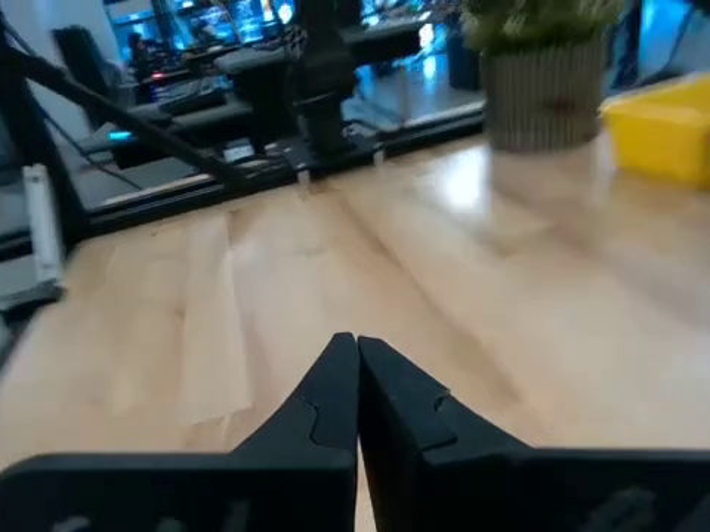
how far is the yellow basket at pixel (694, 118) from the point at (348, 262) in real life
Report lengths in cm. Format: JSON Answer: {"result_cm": 30.0}
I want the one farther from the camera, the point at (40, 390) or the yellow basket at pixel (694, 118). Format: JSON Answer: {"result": "yellow basket at pixel (694, 118)"}
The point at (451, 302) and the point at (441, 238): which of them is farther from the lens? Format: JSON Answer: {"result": "point at (441, 238)"}
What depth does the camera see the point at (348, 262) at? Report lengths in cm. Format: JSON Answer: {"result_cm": 42.5}
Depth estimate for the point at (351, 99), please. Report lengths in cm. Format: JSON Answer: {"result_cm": 69.1}
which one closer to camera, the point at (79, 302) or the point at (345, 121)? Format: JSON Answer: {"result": "point at (79, 302)"}
